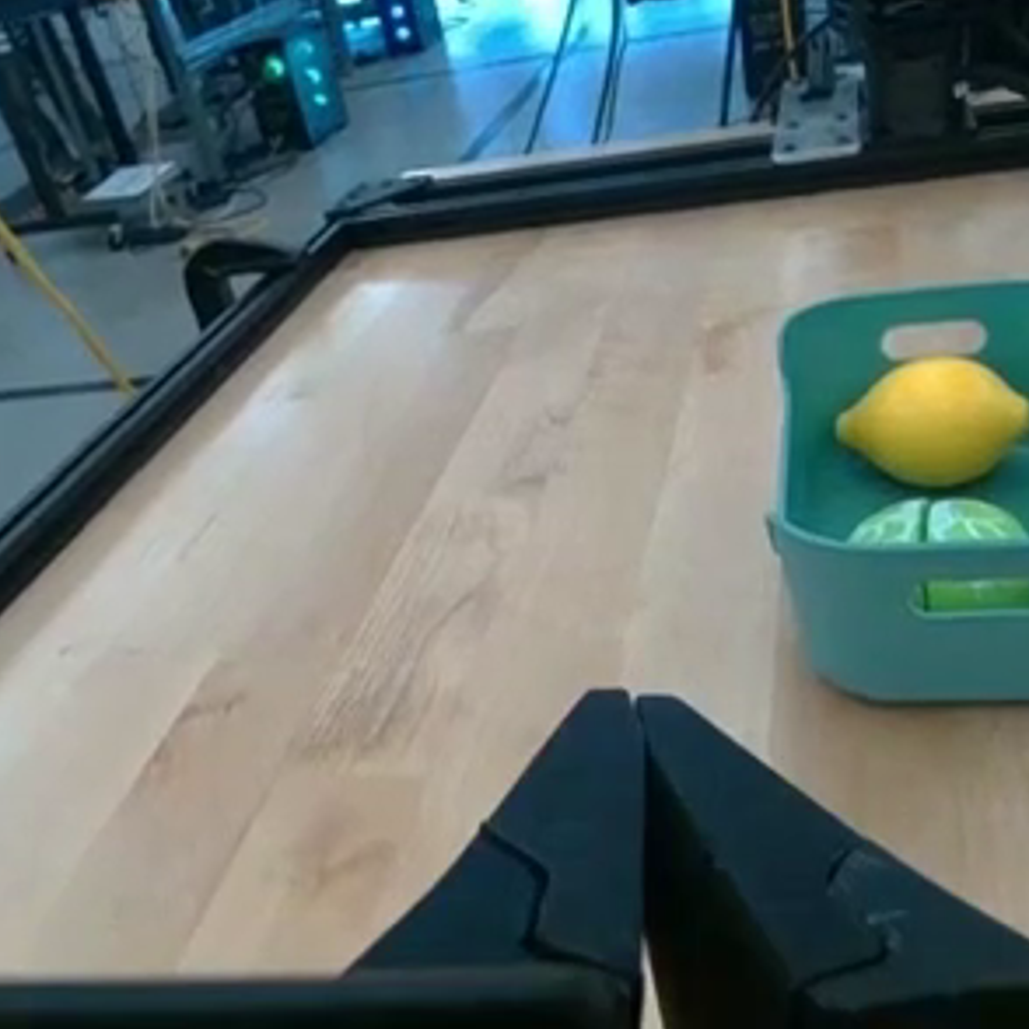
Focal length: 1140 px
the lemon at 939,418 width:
4.5 cm.
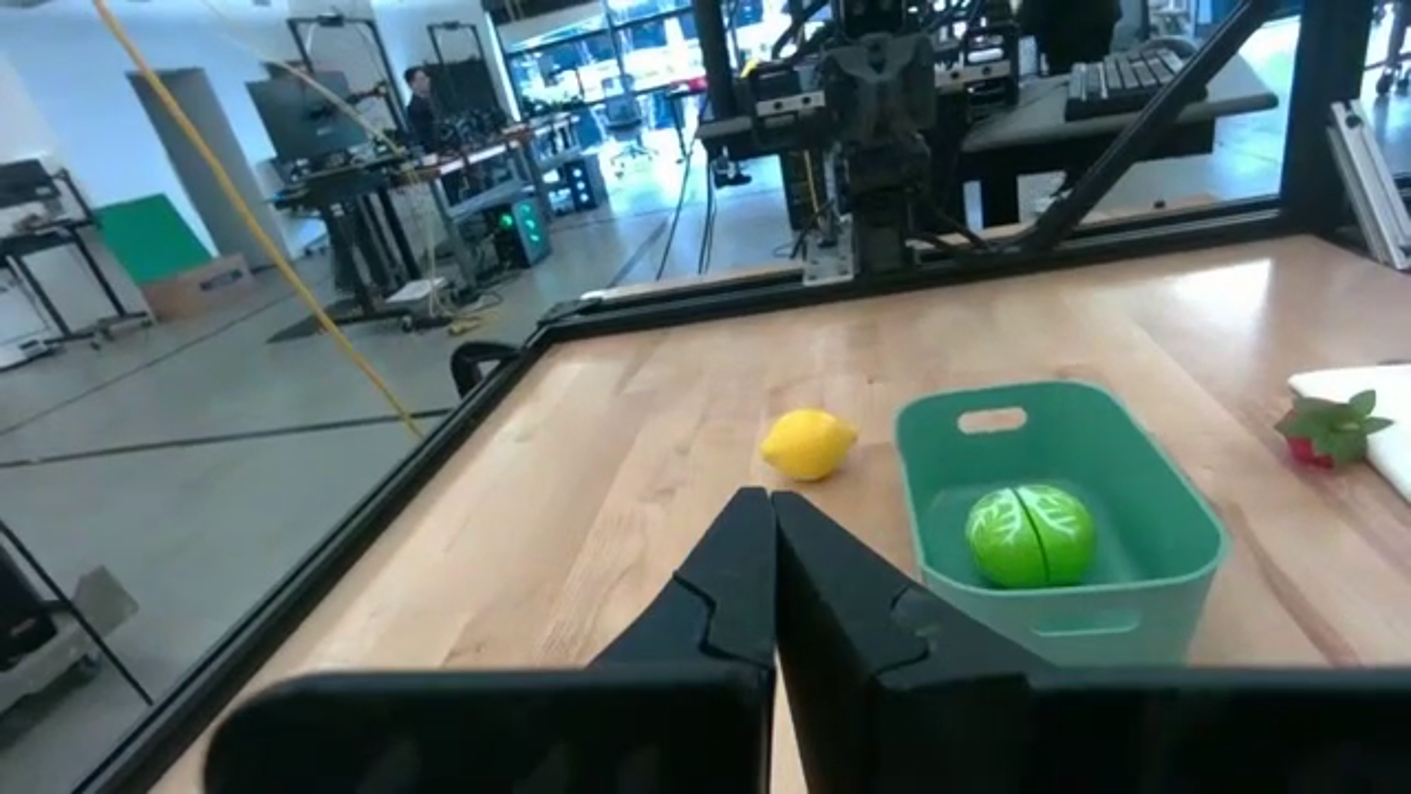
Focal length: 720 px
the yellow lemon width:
4.4 cm.
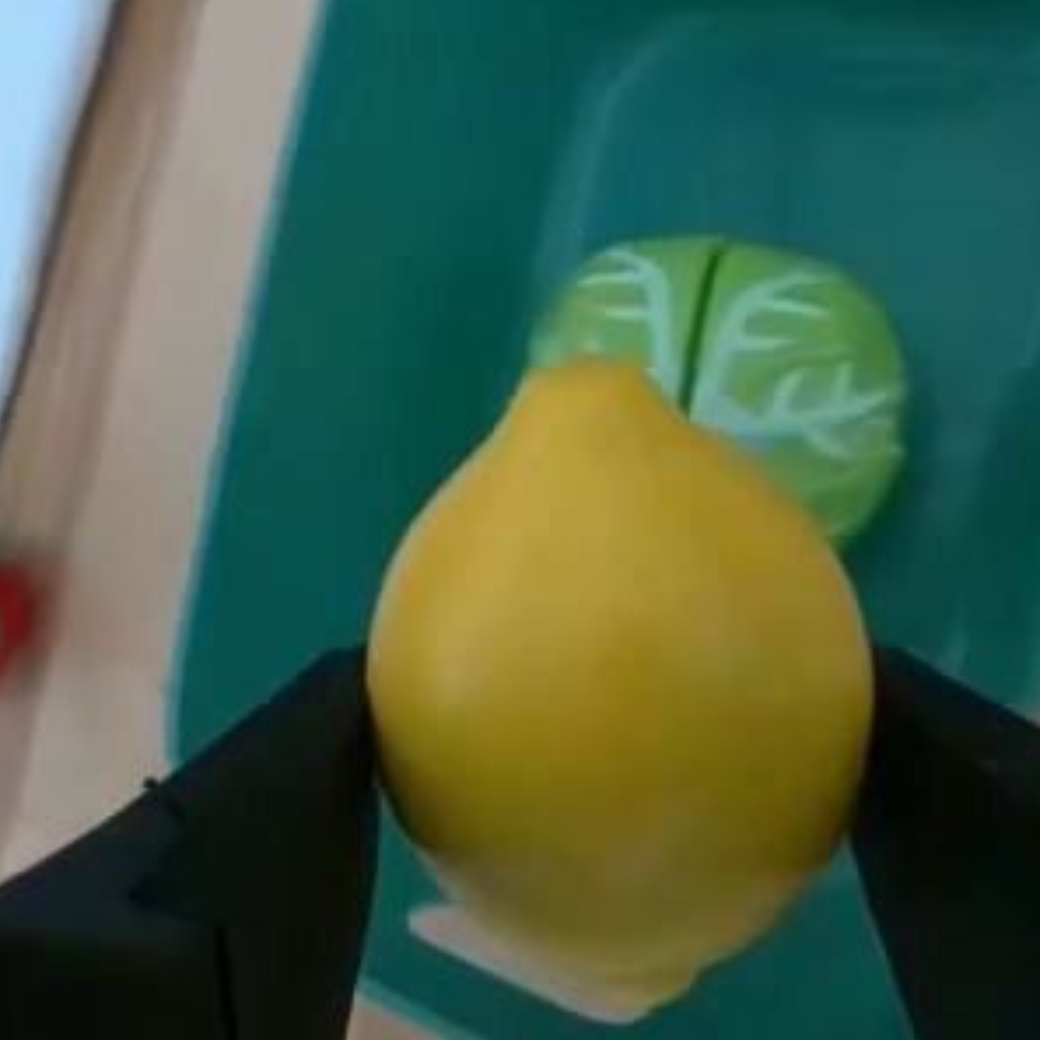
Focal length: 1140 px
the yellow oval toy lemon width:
4.2 cm.
